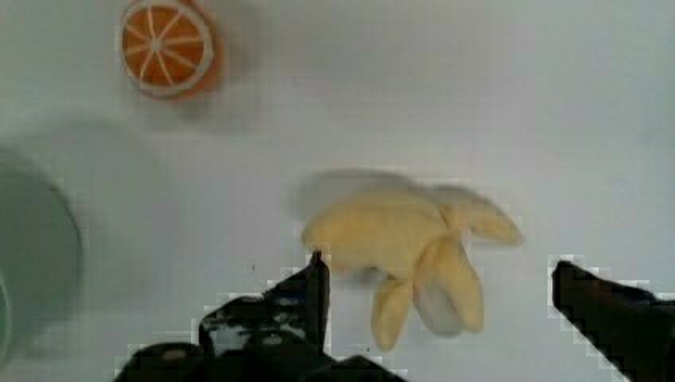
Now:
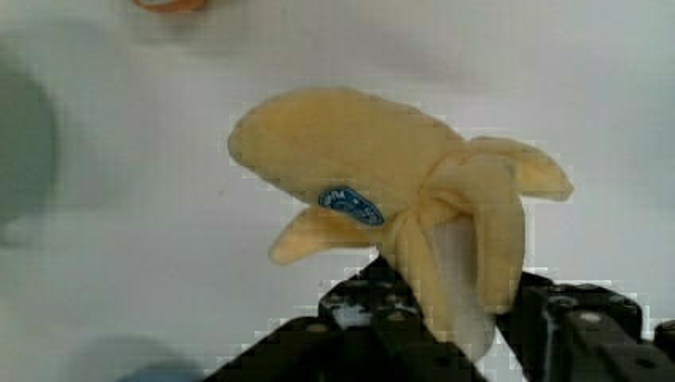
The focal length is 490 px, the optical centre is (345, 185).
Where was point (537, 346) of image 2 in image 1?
on the gripper
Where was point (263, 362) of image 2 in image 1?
on the gripper
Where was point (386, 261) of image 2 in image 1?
on the gripper
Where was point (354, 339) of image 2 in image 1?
on the gripper
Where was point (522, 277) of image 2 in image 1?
on the gripper
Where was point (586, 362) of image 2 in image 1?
on the gripper
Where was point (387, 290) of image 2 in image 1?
on the gripper
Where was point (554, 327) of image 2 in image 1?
on the gripper
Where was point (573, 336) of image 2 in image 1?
on the gripper
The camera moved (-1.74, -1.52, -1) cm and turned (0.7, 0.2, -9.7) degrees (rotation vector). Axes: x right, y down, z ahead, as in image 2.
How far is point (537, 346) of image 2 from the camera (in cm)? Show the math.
Same point in image 1: it moves with the camera, so can't triangulate
Depth by eye: about 13.3 cm
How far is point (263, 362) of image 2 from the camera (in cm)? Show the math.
Same point in image 1: it moves with the camera, so can't triangulate
Depth by eye: about 9.3 cm
